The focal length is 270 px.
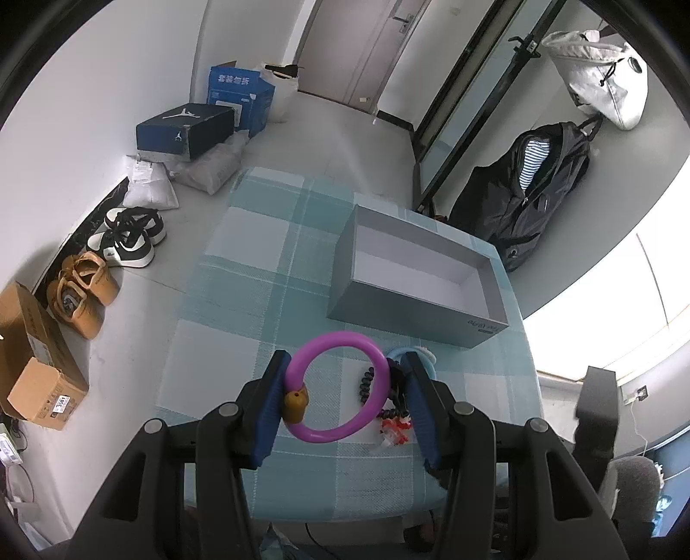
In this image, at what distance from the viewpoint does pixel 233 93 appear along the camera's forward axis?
0.893 m

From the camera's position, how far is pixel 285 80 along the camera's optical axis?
104.8 centimetres

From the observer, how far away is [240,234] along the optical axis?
0.258 metres

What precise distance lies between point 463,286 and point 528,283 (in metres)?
0.350

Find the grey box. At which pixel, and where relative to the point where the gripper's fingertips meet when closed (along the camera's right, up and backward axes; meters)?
(416,276), offset (0.087, 0.056, -0.182)

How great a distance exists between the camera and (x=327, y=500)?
0.156 meters

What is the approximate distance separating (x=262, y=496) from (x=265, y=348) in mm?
120

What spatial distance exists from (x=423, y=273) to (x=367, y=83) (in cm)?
230.5

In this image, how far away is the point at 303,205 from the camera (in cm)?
31.4

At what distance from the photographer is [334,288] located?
241 mm

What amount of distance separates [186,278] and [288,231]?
0.521m

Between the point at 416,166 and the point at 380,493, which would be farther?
the point at 416,166

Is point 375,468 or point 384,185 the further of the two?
point 384,185

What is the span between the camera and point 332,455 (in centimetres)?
17.9

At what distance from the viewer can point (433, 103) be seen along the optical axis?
1596 mm

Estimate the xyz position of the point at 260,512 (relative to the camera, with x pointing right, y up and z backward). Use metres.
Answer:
(-0.060, -0.157, -0.135)

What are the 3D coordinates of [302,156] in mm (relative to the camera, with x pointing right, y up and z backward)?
(-206, 681, -1178)

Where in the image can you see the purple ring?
(337, 386)

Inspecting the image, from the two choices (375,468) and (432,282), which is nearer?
(375,468)
